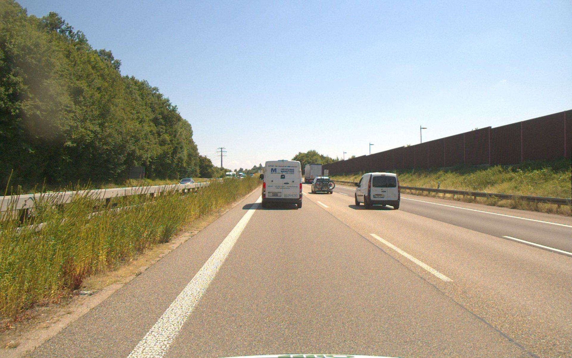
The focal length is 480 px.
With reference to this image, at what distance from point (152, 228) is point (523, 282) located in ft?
23.1

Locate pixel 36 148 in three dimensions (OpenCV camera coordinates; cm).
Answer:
(-2730, -282, 5165)

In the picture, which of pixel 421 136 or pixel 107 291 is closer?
pixel 107 291

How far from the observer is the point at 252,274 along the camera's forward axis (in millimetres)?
7572

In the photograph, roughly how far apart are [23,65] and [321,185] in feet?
96.3

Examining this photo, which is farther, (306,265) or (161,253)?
(161,253)

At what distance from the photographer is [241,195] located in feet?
121

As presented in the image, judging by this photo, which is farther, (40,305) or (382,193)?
(382,193)

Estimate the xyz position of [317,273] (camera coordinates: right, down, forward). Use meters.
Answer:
(0.42, 1.48, 7.70)

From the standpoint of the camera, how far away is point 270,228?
14.3 meters

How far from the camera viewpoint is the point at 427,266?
850 centimetres

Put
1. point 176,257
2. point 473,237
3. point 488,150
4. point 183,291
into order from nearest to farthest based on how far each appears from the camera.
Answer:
1. point 183,291
2. point 176,257
3. point 473,237
4. point 488,150

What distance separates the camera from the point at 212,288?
6.60m

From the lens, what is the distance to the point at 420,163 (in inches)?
2694

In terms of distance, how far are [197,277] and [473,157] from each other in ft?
159

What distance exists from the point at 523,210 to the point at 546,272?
18.0 metres

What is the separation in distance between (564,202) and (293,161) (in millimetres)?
13067

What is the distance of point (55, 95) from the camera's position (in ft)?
151

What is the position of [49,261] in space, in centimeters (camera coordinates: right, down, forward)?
(-305, 103, 608)

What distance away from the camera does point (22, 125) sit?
43559 millimetres

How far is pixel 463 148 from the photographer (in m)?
53.7

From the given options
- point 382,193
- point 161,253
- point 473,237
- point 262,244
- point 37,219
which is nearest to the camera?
point 37,219

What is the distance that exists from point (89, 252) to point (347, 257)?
465 cm
